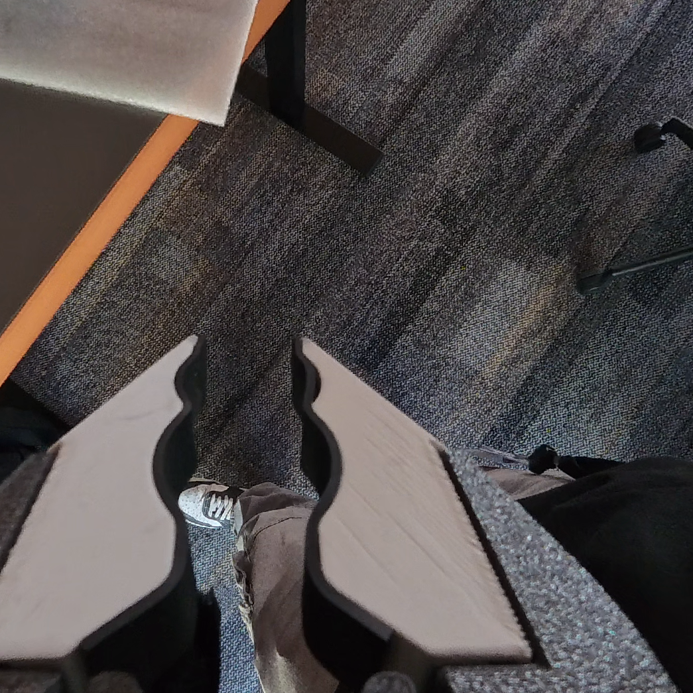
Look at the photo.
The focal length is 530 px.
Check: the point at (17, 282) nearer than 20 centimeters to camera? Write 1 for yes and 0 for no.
0

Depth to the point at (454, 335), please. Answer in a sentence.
Its depth is about 140.4 centimeters.

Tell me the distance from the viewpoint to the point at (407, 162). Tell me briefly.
147.5 centimeters from the camera.

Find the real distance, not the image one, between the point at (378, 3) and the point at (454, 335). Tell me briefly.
Estimated: 91.6 centimeters.

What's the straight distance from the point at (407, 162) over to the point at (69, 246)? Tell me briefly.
Best guess: 130.5 centimeters.

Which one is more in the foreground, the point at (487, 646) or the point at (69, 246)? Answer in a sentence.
It looks like the point at (487, 646) is nearer.

